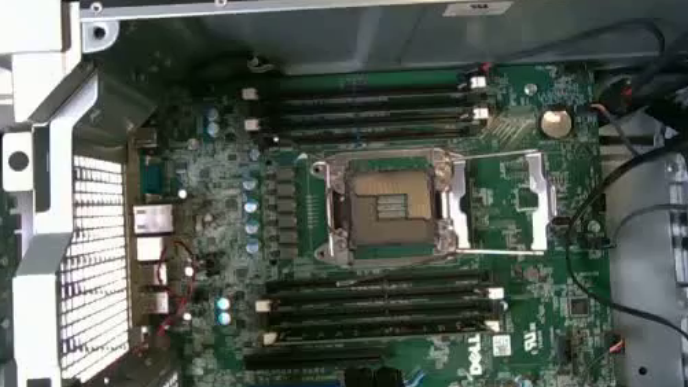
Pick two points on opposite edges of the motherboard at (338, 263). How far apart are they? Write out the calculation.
Real size: about 27.7 cm
Opposite edges: (133, 263), (563, 264)
Apparent size = sqrt((563 - 133)^2 + (264 - 263)^2) = 430 px
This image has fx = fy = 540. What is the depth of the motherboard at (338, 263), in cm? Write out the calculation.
Depth = focal length * real size / apparent size = 540 * 27.7 / 430 = 34.8 cm
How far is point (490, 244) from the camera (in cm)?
35.6
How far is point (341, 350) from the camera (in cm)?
35.3
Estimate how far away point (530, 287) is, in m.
0.354
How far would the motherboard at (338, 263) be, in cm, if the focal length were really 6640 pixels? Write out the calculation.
Depth = focal length * real size / apparent size = 6640 * 27.7 / 430 = 427.7 cm
